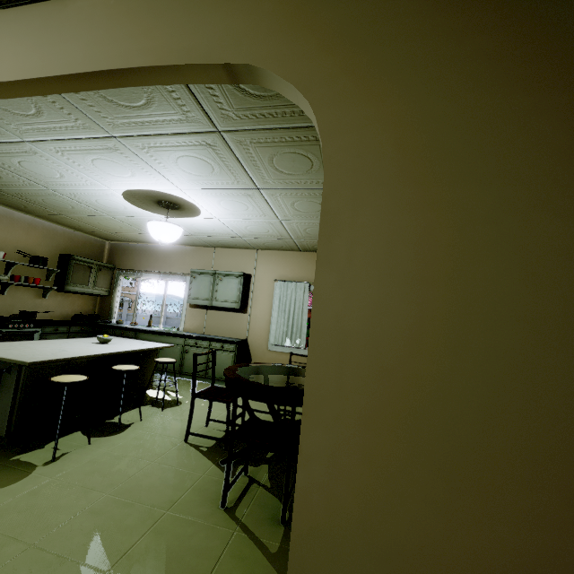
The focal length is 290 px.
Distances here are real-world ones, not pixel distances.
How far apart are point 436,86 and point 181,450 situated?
131 inches

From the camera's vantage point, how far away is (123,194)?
382 centimetres

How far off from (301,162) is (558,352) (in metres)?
2.33

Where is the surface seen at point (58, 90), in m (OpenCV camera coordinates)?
(-1.13, -0.97, 1.42)

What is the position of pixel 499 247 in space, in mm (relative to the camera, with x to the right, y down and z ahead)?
(617, -114, 835)

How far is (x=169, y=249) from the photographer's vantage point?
6.74 metres

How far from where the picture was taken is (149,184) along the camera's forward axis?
11.2 feet

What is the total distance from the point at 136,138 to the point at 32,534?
285 centimetres

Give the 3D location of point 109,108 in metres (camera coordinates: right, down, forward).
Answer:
(-1.31, -1.33, 2.13)

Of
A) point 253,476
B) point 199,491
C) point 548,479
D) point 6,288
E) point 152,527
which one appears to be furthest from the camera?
point 6,288

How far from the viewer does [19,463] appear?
7.70 feet

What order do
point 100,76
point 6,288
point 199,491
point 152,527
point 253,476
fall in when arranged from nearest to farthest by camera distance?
point 100,76, point 152,527, point 199,491, point 253,476, point 6,288

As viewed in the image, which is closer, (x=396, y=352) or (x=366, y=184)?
(x=396, y=352)

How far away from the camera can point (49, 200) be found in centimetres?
438

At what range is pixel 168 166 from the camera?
115 inches

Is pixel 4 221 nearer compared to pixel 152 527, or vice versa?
pixel 152 527

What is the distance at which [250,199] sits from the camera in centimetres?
356

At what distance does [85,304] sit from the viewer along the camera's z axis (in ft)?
21.9

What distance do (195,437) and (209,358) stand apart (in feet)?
8.27

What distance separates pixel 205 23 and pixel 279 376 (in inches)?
215

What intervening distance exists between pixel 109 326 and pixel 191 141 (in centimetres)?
520

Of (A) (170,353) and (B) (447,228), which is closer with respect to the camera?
(B) (447,228)

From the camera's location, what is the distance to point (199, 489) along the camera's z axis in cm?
225
